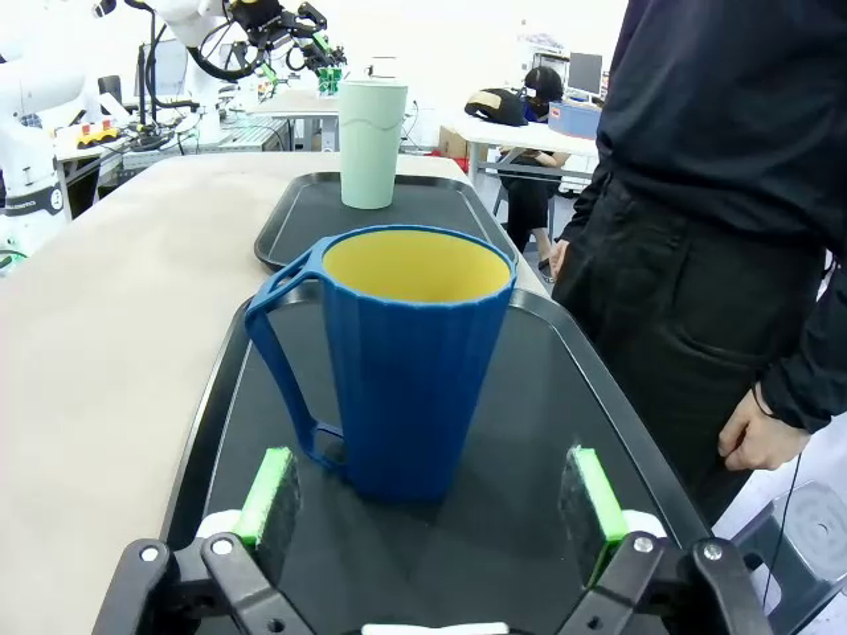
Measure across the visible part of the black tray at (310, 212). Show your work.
True size ≈ 27.2 cm
Edges: (268, 221), (492, 215)
Size in pixels = √((492 − 268)² + (221 − 215)²) = 224 px
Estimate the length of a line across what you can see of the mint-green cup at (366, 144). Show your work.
True size ≈ 7.2 cm
Edges: (340, 144), (399, 144)
Size in pixels = 399 − 340 = 59 px
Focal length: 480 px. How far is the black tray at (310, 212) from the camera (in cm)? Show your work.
Distance = focal length × true size / size in pixels = 480 × 27.2 / 224 = 58.3 cm
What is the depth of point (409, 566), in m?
0.196
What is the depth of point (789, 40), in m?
0.243
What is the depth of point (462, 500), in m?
0.231
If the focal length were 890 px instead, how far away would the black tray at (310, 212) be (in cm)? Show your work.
Distance = focal length × true size / size in pixels = 890 × 27.2 / 224 = 108.1 cm
